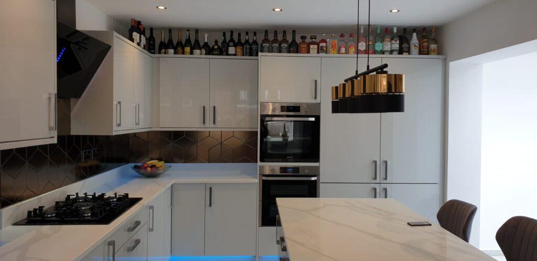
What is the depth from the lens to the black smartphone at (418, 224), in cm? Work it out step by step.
Edge pixels: (407, 224), (431, 223)
Actual size parallel to the image plane ~ 13.3 cm
Size in pixels = sqrt((431 - 407)**2 + (224 - 223)**2) = 24 px
Focal length ~ 400 px
Depth = focal length * actual size / size in pixels = 400 * 13.3 / 24 = 221.7 cm
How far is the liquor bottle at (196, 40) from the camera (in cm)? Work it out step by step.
Edge pixels: (197, 29), (197, 54)
Actual size parallel to the image plane ~ 27.1 cm
Size in pixels = 54 - 29 = 25 px
Depth = focal length * actual size / size in pixels = 400 * 27.1 / 25 = 433.6 cm
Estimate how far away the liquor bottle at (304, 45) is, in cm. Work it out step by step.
Edge pixels: (303, 35), (303, 53)
Actual size parallel to the image plane ~ 18.6 cm
Size in pixels = 53 - 35 = 18 px
Depth = focal length * actual size / size in pixels = 400 * 18.6 / 18 = 413.3 cm
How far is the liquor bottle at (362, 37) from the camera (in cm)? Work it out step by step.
Edge pixels: (363, 25), (362, 54)
Actual size parallel to the image plane ~ 29.3 cm
Size in pixels = sqrt((363 - 362)**2 + (54 - 25)**2) = 29 px
Depth = focal length * actual size / size in pixels = 400 * 29.3 / 29 = 404.1 cm
